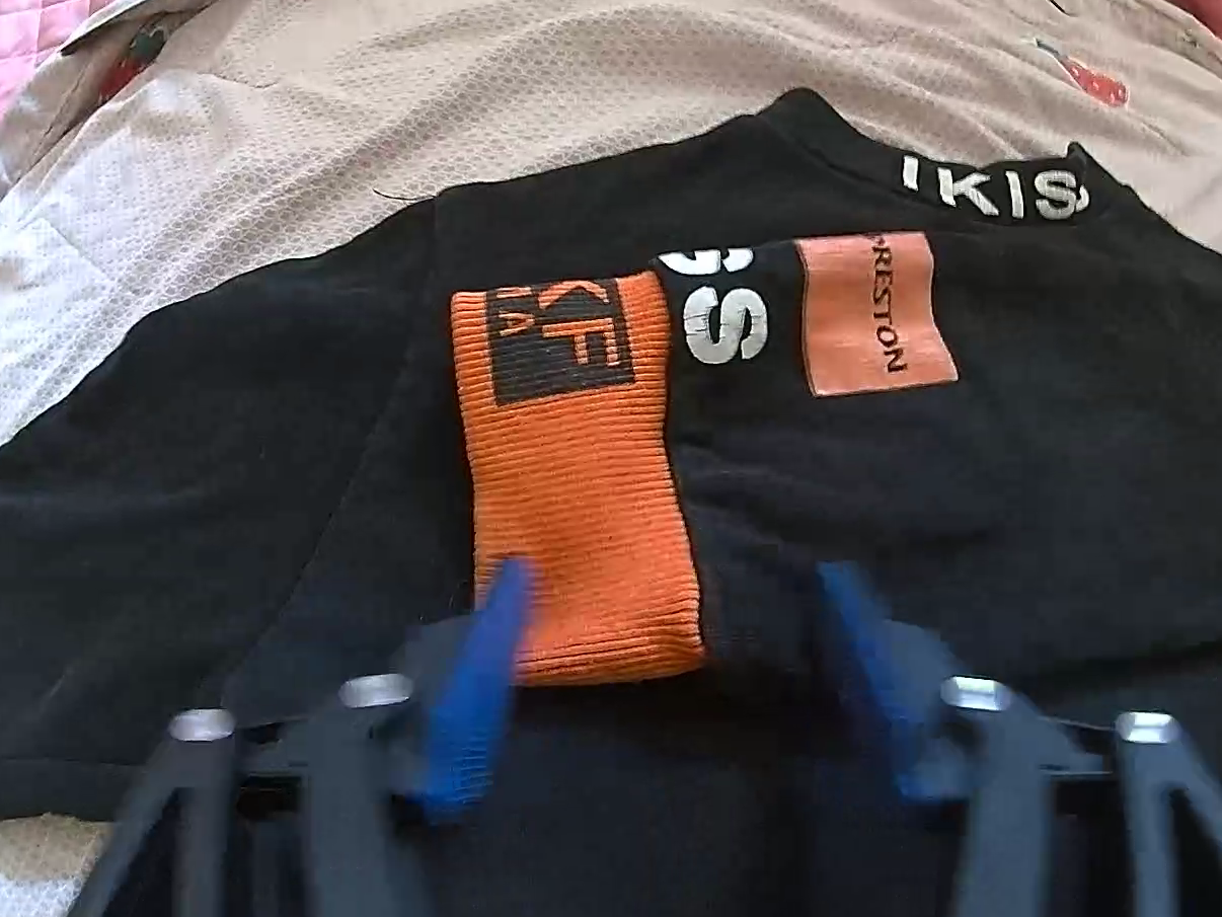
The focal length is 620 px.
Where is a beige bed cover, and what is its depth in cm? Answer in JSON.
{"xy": [479, 85], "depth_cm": 20.5}
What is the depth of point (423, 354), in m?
0.142
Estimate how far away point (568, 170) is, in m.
0.177
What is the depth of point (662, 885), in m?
0.089
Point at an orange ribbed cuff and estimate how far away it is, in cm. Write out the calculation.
Position in the image: (570, 480)
Edges: (472, 494), (671, 472)
Size in the image = √((671 − 472)² + (494 − 472)²) = 200 px
Actual size ≈ 4.1 cm
Depth = focal length × actual size ÷ size in the image = 620 × 4.1 ÷ 200 = 12.7 cm
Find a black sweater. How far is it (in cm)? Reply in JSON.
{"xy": [1037, 480], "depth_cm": 14.0}
